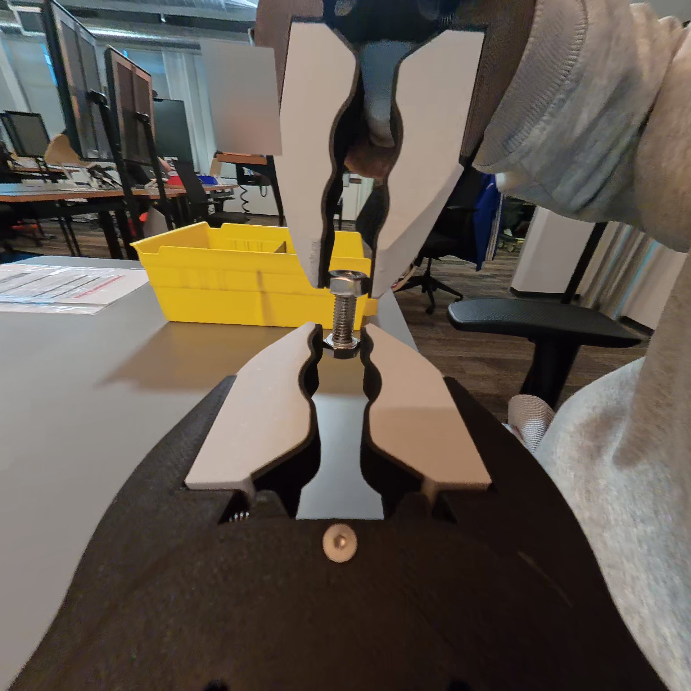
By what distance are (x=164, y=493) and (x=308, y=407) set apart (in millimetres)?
37

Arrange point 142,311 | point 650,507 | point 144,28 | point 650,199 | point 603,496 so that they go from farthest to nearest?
point 144,28, point 142,311, point 650,199, point 603,496, point 650,507

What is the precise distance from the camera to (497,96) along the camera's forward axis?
0.320 ft

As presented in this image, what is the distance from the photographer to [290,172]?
4.35 inches

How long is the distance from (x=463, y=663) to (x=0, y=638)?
0.207 meters

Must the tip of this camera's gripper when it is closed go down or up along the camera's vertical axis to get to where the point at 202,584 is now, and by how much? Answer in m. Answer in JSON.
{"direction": "down", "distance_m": 0.047}

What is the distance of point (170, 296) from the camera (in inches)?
14.58

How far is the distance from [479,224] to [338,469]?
238.2 cm

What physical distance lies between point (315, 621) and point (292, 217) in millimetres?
118

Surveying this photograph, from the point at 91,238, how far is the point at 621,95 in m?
5.429

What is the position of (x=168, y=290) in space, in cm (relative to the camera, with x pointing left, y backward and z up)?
(22.3, -36.5, 6.9)

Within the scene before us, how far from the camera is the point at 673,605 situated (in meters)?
0.145

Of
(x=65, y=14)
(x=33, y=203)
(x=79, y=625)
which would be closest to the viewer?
(x=79, y=625)

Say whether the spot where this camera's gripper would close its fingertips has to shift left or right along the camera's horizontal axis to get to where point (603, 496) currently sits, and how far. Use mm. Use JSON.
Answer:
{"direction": "right", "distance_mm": 179}

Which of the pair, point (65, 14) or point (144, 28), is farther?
point (144, 28)

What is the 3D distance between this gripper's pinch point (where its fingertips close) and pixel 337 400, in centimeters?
14.8

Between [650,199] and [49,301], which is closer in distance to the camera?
[650,199]

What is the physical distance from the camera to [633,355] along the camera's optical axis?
1.945m

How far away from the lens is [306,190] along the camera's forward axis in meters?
0.110

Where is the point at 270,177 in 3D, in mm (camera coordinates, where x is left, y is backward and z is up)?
(393, -1518, 879)

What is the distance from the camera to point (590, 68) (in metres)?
0.186

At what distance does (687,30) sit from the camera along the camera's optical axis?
204 millimetres

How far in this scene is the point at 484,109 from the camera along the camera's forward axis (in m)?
0.098

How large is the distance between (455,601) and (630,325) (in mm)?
3243

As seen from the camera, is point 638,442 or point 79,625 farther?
point 638,442

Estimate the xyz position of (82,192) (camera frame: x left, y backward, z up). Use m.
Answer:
(1.733, -1.911, 1.012)

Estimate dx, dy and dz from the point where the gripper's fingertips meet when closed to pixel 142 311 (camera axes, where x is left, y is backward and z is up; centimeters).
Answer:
(29.3, -27.7, 4.1)
